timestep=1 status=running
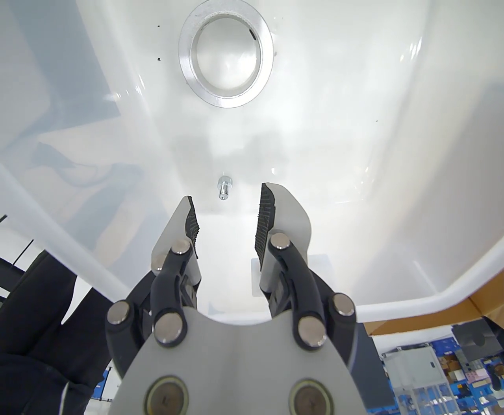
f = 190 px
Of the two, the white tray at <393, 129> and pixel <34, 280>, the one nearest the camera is the white tray at <393, 129>.
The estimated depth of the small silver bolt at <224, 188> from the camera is 160 mm.
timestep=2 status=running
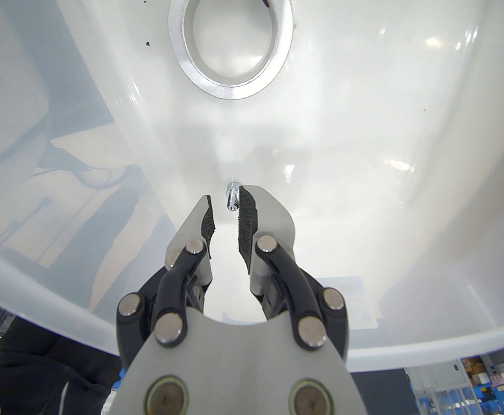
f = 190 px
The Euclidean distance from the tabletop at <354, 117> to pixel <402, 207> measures 98 mm.
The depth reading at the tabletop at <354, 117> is 104 mm.
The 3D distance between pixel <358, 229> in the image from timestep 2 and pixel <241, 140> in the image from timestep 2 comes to 137 mm.
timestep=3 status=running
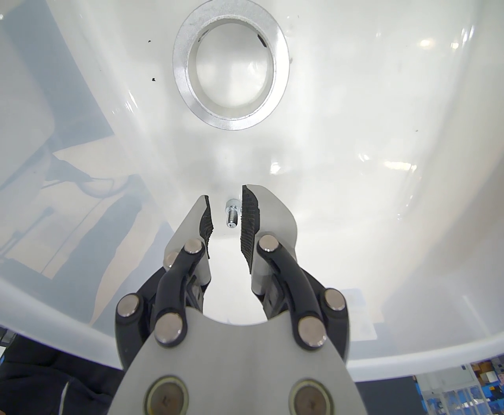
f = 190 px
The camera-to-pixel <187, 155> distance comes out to 123 mm.
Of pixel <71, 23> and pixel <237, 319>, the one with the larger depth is pixel <237, 319>.
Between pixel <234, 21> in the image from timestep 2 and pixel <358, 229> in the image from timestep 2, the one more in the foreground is pixel <234, 21> in the image from timestep 2.
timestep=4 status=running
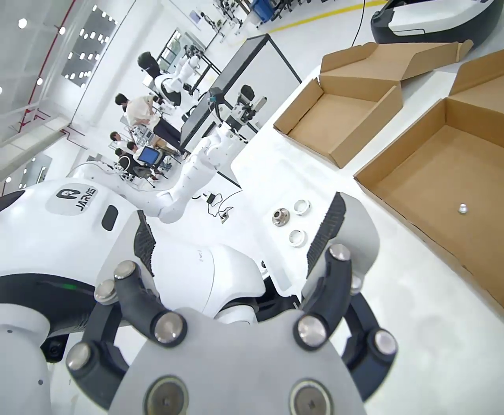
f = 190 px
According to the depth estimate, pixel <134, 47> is 4872 mm from the camera.
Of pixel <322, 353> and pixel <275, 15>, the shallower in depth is pixel <322, 353>.
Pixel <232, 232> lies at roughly 2002 mm from the camera.
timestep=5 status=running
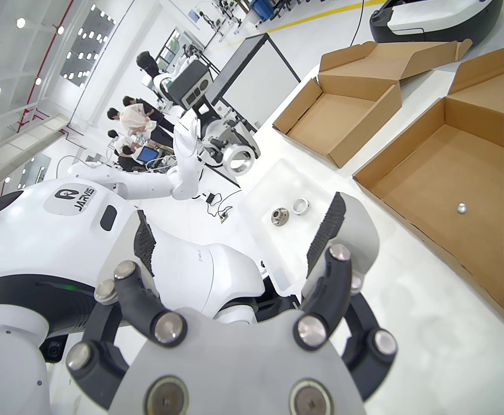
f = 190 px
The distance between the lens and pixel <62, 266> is 263 mm.
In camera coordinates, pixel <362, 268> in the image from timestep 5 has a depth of 81 mm.
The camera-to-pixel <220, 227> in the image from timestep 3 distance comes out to 169 mm.
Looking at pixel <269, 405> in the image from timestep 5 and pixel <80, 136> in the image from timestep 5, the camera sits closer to pixel <269, 405> in the image from timestep 5.
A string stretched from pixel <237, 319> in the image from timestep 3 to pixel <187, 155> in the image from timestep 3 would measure 312 mm.
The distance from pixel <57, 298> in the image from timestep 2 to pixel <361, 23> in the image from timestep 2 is 164 mm.
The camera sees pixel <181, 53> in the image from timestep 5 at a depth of 5137 mm.
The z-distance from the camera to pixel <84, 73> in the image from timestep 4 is 5066 mm.
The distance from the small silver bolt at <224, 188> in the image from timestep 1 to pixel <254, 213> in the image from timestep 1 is 51 mm.
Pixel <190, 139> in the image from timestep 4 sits 1024 mm from the camera.
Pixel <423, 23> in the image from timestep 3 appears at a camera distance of 72 mm.
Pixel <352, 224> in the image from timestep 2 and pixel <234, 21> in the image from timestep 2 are 167 mm apart.
